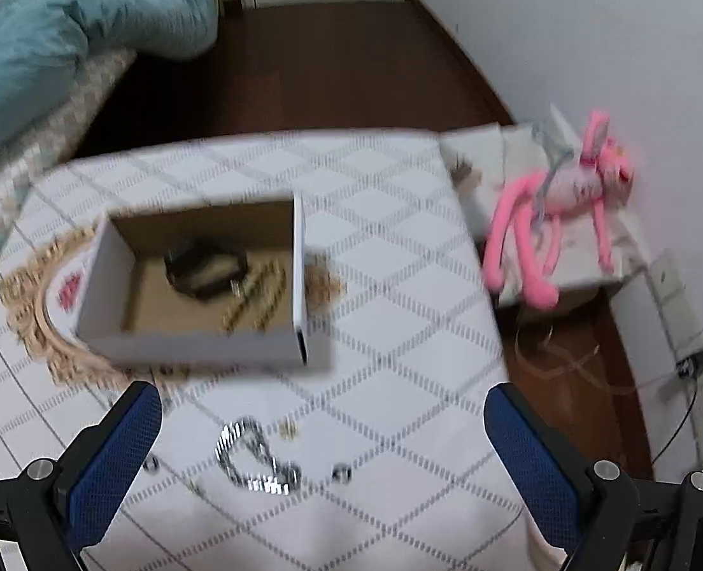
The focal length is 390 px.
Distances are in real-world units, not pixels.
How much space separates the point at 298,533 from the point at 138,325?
8.95 inches

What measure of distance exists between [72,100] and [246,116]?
2.308 feet

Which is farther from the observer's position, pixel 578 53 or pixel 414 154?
pixel 578 53

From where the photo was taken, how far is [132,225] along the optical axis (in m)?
0.315

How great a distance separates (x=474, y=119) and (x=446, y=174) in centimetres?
96.9

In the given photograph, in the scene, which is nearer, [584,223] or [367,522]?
[367,522]

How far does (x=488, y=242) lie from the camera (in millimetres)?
689

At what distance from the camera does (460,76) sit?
4.549ft

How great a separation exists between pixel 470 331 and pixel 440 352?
35 mm

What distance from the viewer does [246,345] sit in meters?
0.268

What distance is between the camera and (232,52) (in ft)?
4.782

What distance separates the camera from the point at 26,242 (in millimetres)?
367

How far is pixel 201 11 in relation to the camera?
39.56 inches

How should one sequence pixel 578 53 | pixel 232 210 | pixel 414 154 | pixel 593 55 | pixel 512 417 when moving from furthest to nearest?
1. pixel 578 53
2. pixel 593 55
3. pixel 414 154
4. pixel 232 210
5. pixel 512 417

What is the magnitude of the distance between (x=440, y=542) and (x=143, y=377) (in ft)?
0.906

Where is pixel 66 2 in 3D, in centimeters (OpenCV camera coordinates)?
(-52.3, -53.2, 44.0)

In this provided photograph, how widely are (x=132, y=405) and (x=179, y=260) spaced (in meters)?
0.268

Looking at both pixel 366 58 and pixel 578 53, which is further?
pixel 366 58

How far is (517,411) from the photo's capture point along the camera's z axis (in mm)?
91

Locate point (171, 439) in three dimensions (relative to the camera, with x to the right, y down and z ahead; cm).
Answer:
(-14.2, 12.5, 27.4)

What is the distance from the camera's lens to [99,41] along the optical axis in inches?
22.94

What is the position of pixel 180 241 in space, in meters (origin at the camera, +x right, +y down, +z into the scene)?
(-0.159, -0.041, 0.340)

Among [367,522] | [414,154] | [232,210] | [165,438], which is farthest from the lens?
[414,154]
